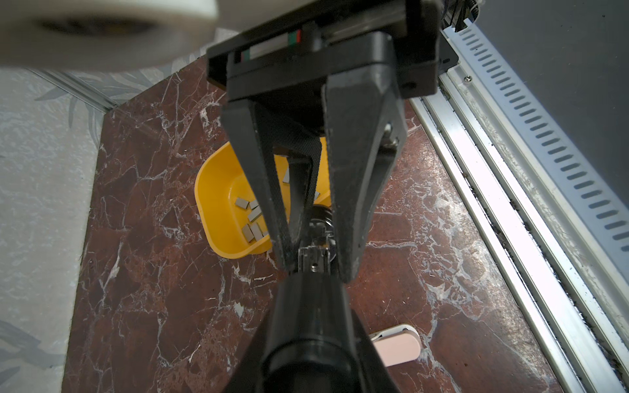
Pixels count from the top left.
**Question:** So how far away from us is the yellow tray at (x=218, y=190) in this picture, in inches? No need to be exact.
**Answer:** 15

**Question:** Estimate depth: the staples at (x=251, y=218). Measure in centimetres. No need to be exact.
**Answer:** 36

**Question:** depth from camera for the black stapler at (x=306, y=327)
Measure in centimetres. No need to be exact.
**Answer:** 6

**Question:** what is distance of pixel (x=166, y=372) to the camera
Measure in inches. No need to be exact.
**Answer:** 13

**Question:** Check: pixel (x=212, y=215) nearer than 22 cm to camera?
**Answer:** no

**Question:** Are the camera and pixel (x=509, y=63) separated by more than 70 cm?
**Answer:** no

